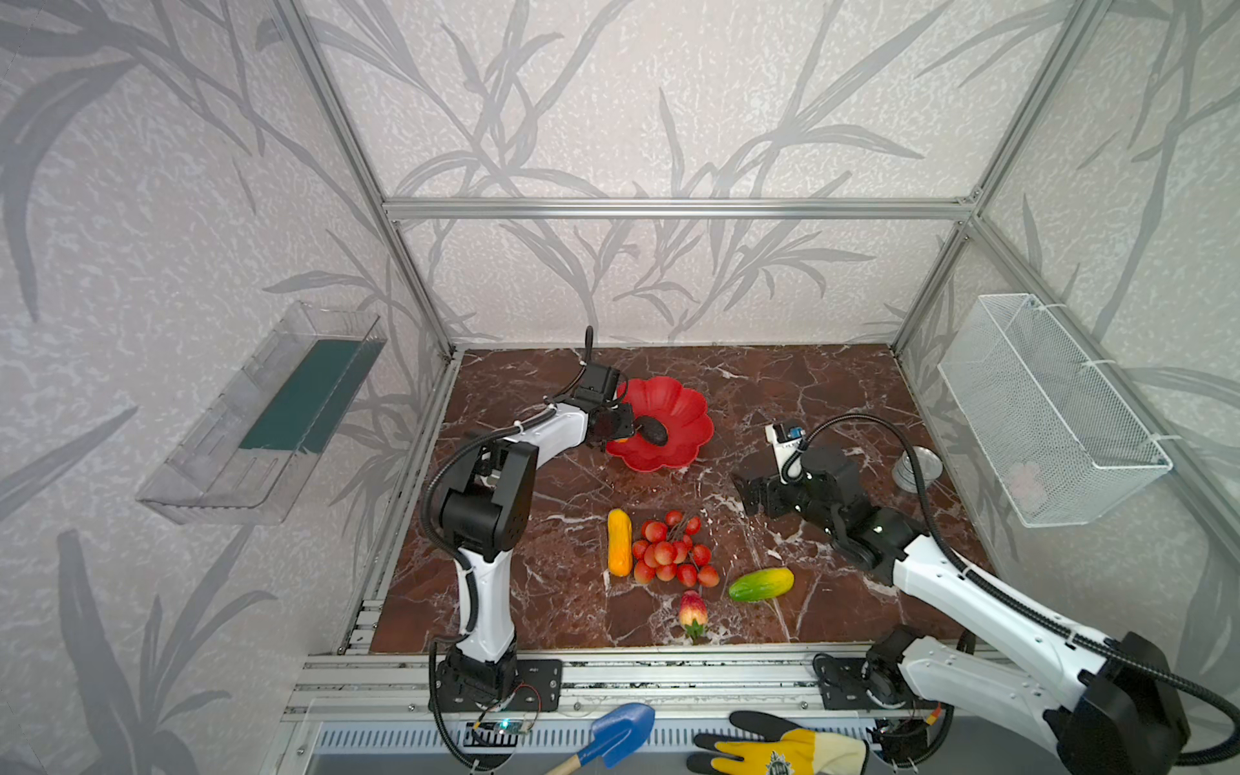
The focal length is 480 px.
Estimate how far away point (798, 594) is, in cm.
85.1
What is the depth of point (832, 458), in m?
0.614
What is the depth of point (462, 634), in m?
0.606
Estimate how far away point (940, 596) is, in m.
0.517
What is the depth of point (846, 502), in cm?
60.2
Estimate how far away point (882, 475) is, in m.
1.005
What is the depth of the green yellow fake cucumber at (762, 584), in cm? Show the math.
True span ≈ 11.9 cm
Edges: (729, 590), (794, 577)
Span in pixels = sqrt((794 - 729)^2 + (590 - 577)^2) = 66 px
Depth = focal length * true span / span in pixels = 480 * 11.9 / 66 = 86.5 cm
